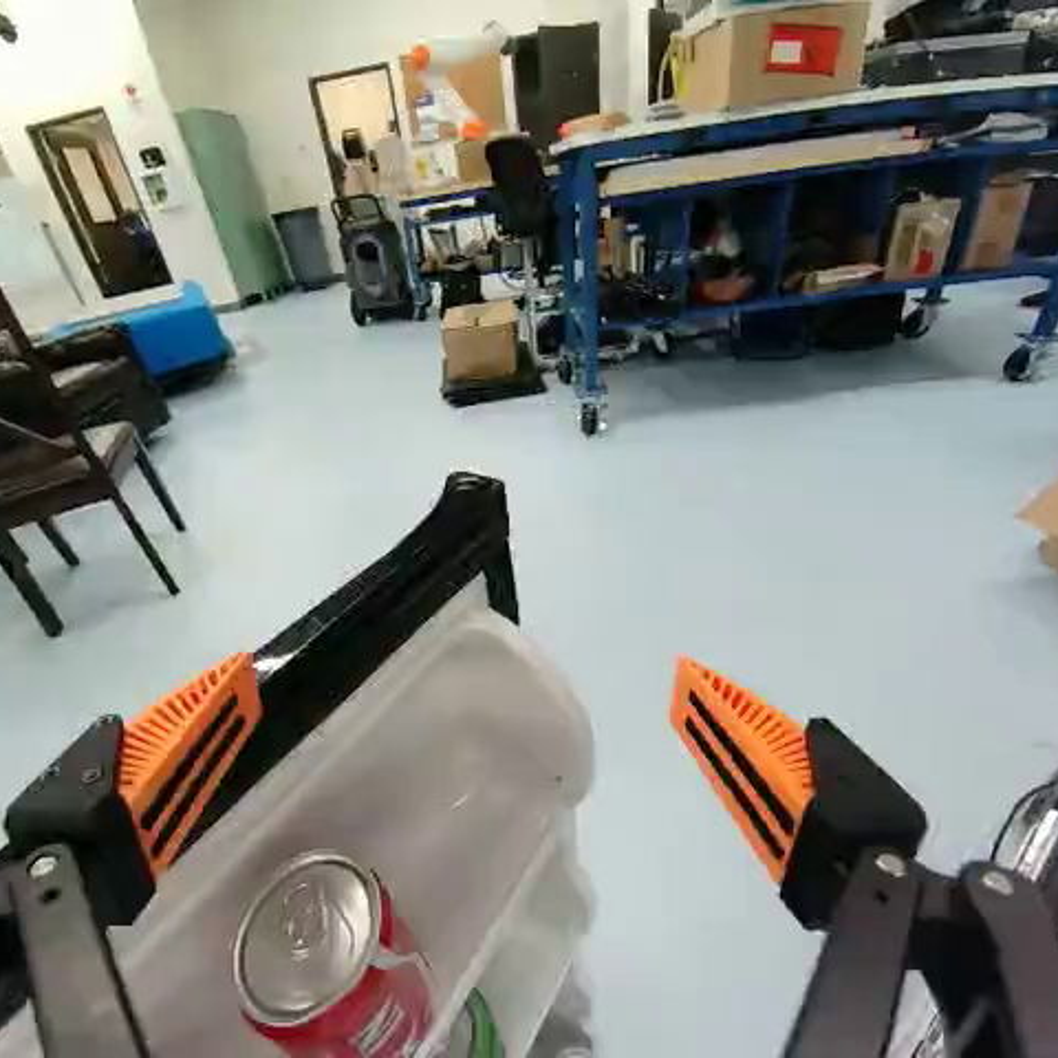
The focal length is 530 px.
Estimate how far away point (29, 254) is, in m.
5.694
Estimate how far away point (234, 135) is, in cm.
581.7
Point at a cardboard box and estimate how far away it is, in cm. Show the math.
Position in the image: (737, 73)
Opposite edges: (673, 66), (864, 47)
Span in pixels = √((864 − 673)² + (66 − 47)²) = 192 px
Physical span ≈ 57.1 cm
Distance from the camera = focal length × physical span ÷ span in pixels = 530 × 57.1 ÷ 192 = 157.6 cm
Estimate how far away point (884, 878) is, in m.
0.100
